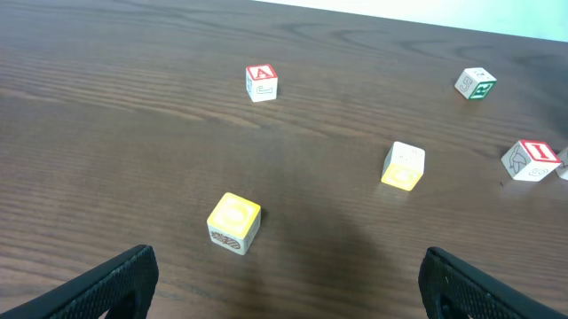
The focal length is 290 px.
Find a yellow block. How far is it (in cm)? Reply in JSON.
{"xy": [233, 215], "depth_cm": 20.7}
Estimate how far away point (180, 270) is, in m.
0.209
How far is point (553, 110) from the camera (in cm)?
39.1
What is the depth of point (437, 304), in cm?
8.5
